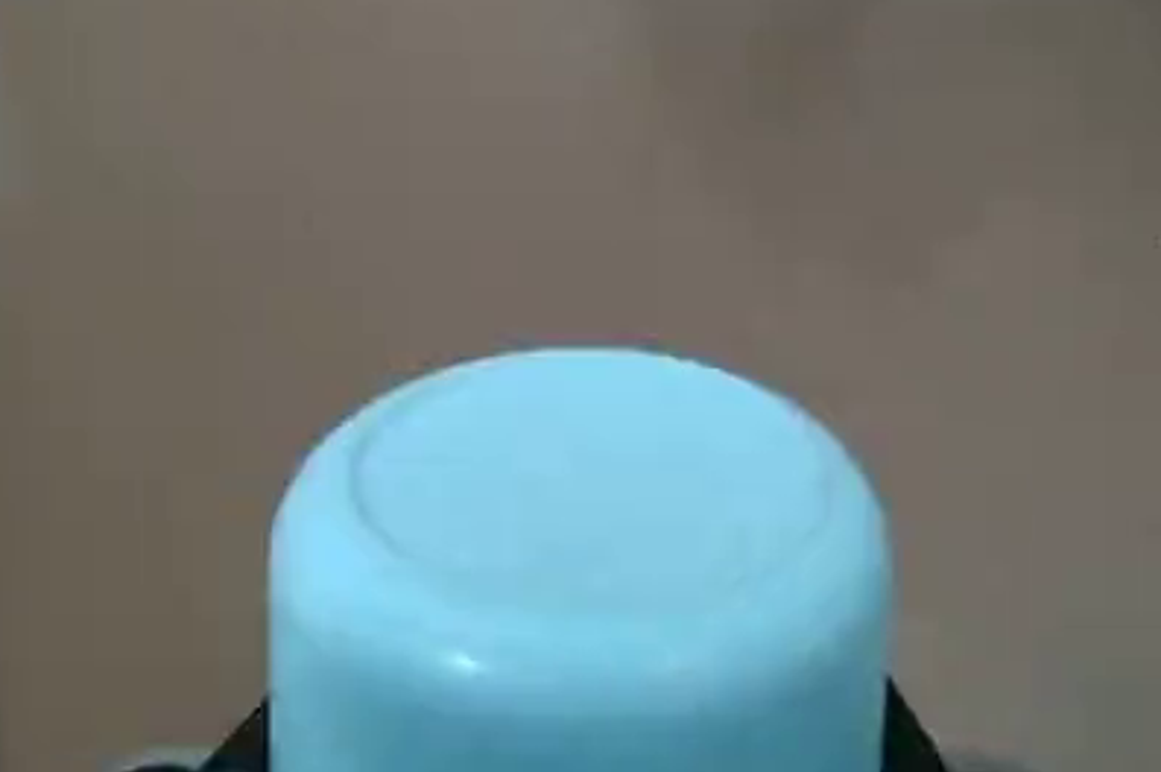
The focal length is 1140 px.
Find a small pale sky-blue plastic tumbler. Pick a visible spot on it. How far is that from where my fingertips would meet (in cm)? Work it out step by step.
Where the fingertips would meet: pixel (603, 671), depth: about 15.6 cm
Small pale sky-blue plastic tumbler: pixel (583, 580), depth: about 10.2 cm
Forward = object depth - fingertip depth = 10.2 - 15.6 = -5.4 cm
Right of the fingertips: about 0.1 cm
Down from the fingertips: about -2.6 cm
Distance = sqrt(forward^2 + right^2 + down^2) = sqrt((-5.4)^2 + 0.1^2 + (-2.6)^2) = 6.0 cm
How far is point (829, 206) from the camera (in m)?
0.379
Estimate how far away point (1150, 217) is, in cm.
35.4
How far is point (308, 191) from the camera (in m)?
0.426
